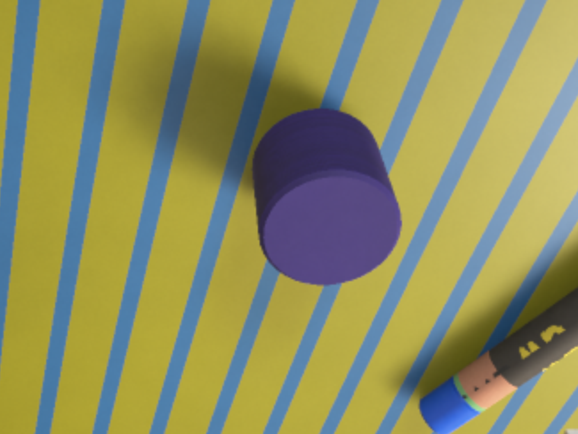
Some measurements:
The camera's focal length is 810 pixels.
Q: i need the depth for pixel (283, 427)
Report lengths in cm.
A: 24.4 centimetres
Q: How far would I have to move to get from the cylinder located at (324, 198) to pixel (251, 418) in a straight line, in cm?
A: 10.2 centimetres
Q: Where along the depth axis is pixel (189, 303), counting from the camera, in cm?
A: 21.3 centimetres
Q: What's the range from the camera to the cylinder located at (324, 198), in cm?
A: 16.3 centimetres
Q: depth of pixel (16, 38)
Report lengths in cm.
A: 16.6 centimetres
